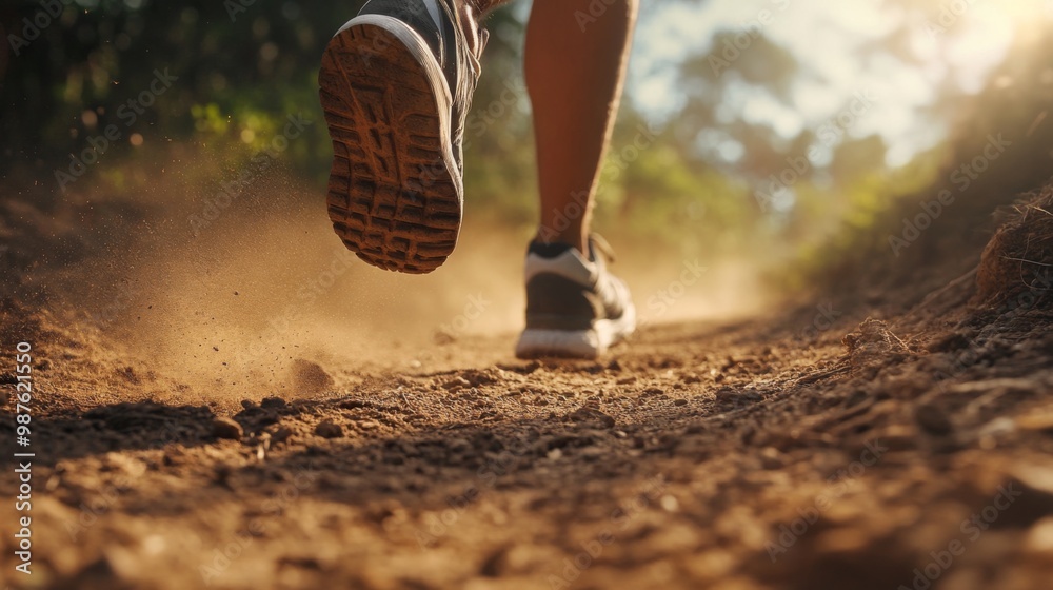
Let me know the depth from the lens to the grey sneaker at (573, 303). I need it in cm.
97.7 cm.
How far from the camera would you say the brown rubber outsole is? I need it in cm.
79.7 cm.
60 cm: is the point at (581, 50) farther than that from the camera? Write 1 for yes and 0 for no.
1
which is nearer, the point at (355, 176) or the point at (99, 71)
The point at (355, 176).
